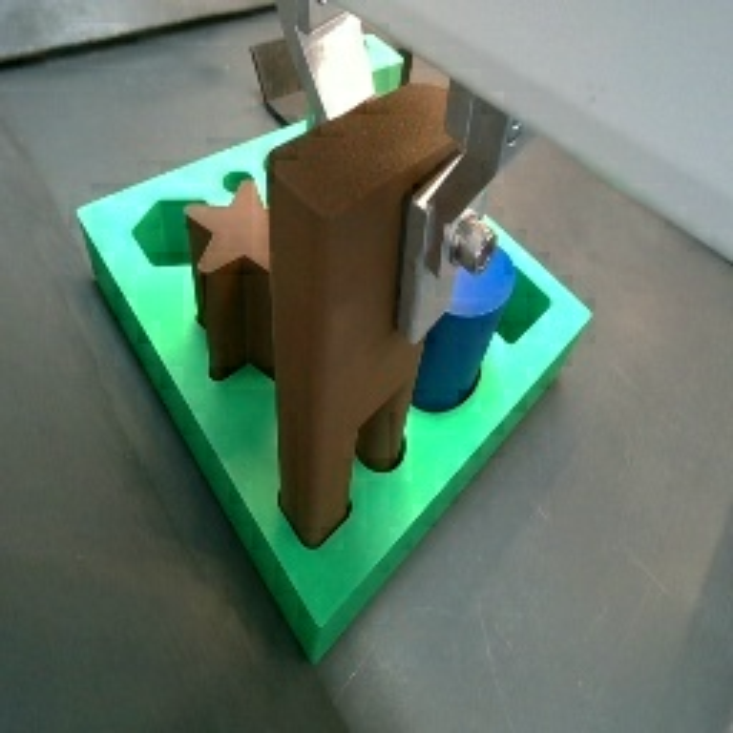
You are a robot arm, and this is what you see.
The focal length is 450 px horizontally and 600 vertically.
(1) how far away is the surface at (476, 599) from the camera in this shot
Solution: 236 mm
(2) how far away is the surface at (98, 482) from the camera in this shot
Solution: 177 mm
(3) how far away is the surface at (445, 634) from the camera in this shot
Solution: 225 mm
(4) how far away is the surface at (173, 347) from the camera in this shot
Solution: 224 mm
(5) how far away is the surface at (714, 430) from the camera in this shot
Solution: 325 mm
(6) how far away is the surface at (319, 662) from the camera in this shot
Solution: 209 mm
